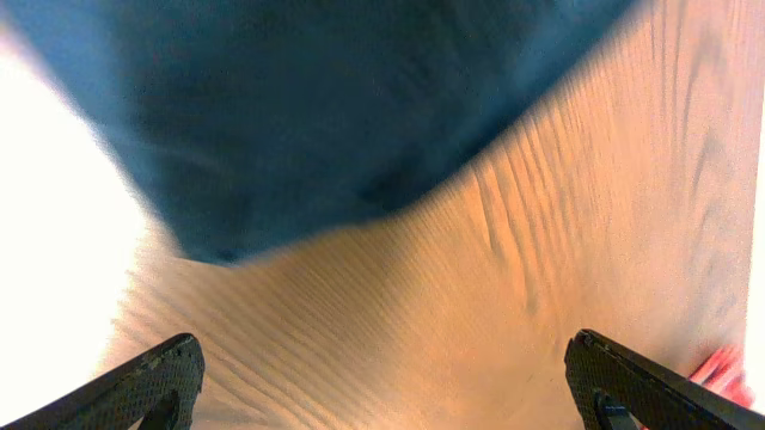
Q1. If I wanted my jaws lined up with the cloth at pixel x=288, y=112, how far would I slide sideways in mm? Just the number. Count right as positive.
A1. -44

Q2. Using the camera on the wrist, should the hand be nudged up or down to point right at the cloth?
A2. up

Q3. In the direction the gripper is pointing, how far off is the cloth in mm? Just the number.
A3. 113

